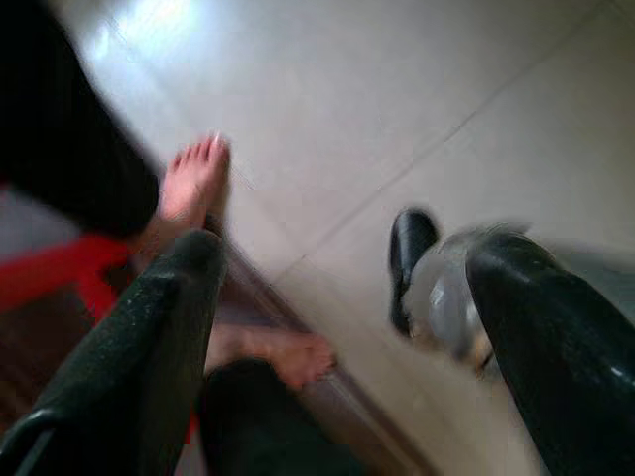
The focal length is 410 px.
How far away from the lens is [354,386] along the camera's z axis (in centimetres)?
65.6

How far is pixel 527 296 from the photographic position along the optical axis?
76 millimetres

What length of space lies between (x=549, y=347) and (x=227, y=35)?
0.70 m

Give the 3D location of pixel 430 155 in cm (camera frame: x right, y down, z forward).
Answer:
(17.0, -12.7, 63.0)

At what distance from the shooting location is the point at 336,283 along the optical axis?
65.1 centimetres

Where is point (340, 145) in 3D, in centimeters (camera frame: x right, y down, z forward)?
(3.1, -14.5, 63.9)

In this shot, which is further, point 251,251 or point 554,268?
point 251,251

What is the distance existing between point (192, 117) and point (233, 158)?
3.71 inches

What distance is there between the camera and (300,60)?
0.64 meters

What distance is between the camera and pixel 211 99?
2.134 ft

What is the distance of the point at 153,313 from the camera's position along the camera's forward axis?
0.210 ft

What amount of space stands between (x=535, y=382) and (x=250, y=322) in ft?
2.05

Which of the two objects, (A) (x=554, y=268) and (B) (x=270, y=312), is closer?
(A) (x=554, y=268)

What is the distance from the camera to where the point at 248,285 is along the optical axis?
0.66 meters

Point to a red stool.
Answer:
(60,272)

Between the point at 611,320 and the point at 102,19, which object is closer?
the point at 611,320

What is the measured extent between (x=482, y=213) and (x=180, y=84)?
0.53 m

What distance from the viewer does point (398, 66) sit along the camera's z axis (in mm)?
626
